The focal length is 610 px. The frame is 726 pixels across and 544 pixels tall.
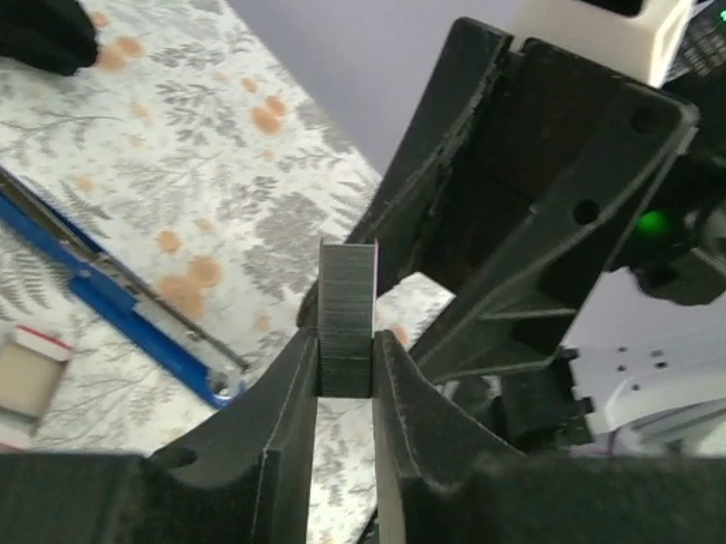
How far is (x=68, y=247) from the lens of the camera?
41.5 cm

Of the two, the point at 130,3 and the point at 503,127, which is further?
the point at 130,3

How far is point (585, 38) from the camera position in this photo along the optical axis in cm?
20.8

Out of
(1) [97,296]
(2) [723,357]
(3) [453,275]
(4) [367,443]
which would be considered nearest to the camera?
(3) [453,275]

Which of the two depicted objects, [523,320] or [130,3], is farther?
[130,3]

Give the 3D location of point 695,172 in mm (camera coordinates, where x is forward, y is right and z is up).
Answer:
(290, 159, 48)

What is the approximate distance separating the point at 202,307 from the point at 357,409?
16.7cm

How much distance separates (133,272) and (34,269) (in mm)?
73

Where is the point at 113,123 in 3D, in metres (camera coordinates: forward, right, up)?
(0.537, -0.224, 0.134)

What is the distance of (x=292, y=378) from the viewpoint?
10.5 centimetres

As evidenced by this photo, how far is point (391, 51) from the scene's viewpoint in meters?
0.765

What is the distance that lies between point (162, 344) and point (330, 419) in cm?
16.2

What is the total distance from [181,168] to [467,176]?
39.8 centimetres

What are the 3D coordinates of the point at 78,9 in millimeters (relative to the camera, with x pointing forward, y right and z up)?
(511, -246, 227)

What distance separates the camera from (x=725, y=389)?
464 mm

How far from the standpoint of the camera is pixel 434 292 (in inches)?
28.72

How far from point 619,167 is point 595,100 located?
3.0 cm

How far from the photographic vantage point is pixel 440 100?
0.209 m

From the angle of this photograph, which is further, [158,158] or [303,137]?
[303,137]

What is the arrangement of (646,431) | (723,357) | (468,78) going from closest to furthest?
1. (468,78)
2. (723,357)
3. (646,431)

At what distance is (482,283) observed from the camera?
18.2 cm

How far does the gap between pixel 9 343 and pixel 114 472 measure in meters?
0.414

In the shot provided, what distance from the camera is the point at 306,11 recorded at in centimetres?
78.4
